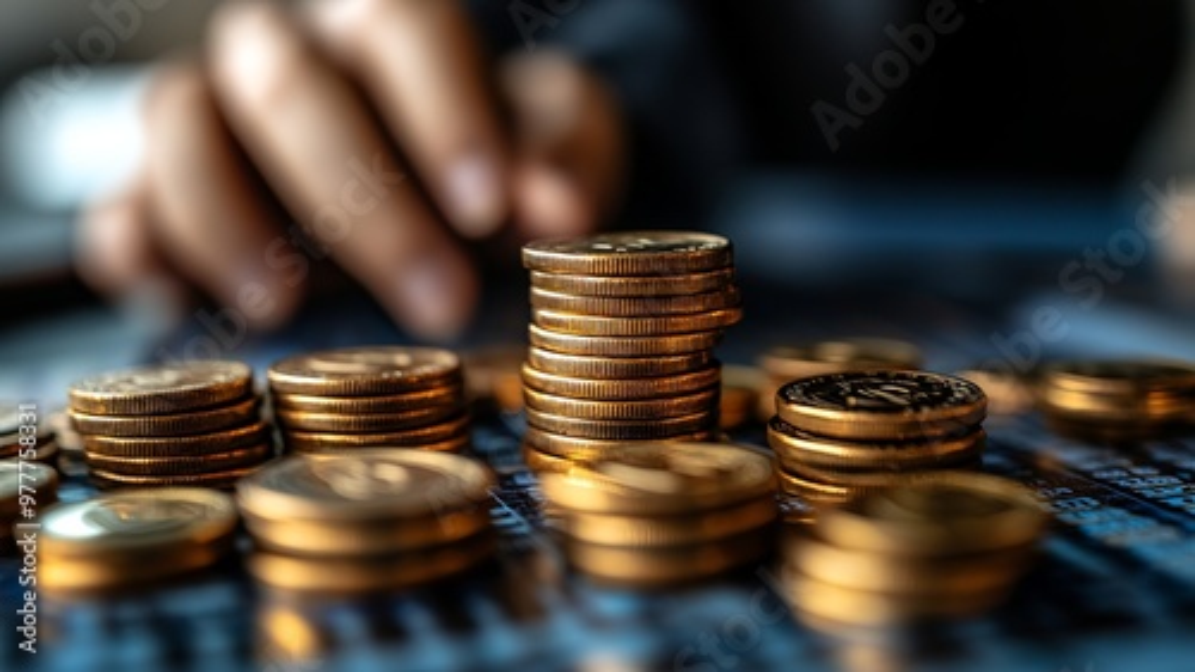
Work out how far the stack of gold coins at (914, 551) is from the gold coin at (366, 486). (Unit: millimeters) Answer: 56 mm
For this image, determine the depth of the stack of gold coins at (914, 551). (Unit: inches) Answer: 6.9 in
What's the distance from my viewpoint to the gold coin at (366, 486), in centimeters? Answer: 19.4 cm
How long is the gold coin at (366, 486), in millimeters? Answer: 26 mm
